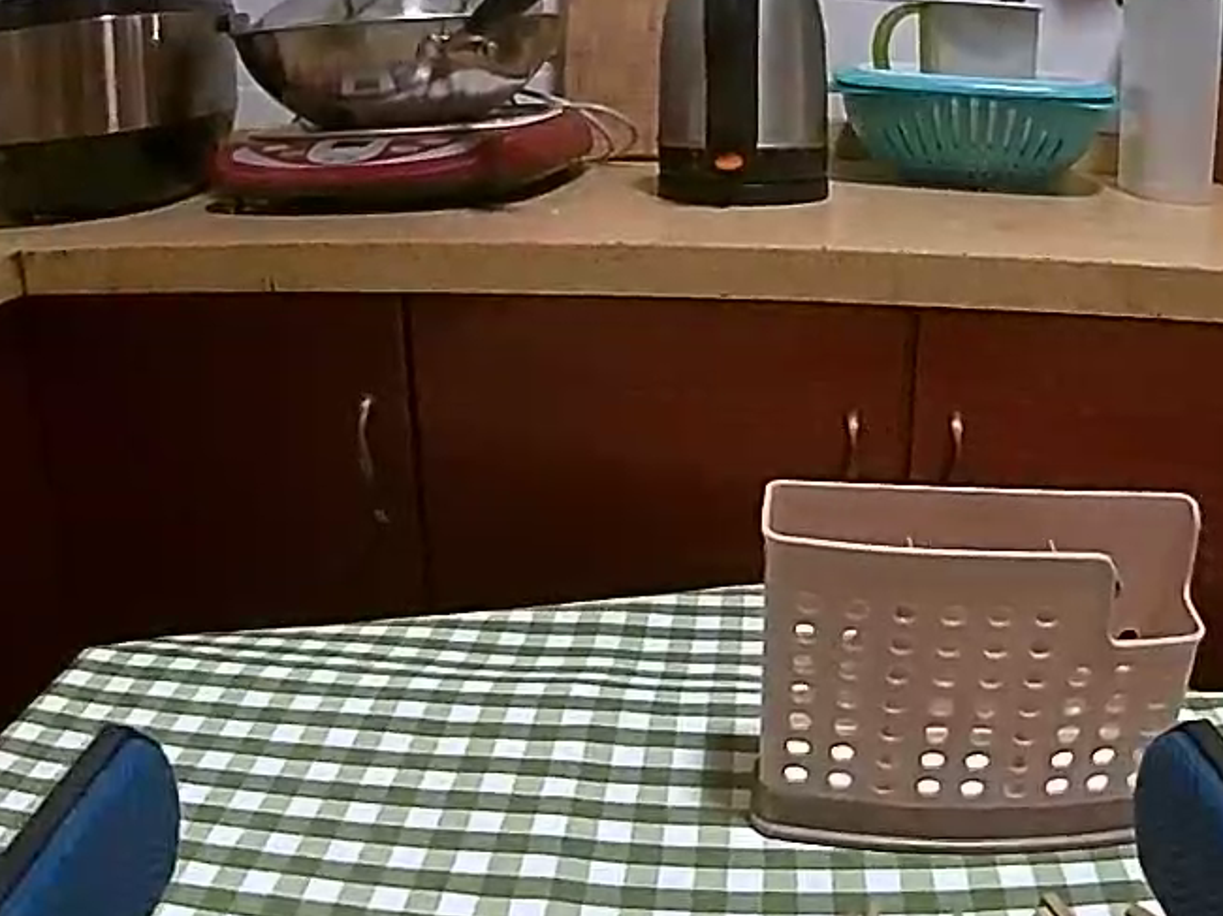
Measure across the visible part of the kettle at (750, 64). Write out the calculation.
Physical size ≈ 13.8 cm
Edge pixels: (661, 64), (825, 64)
Size in the image = 825 - 661 = 164 px
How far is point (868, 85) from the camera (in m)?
1.04
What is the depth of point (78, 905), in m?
0.09
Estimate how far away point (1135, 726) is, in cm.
44.6
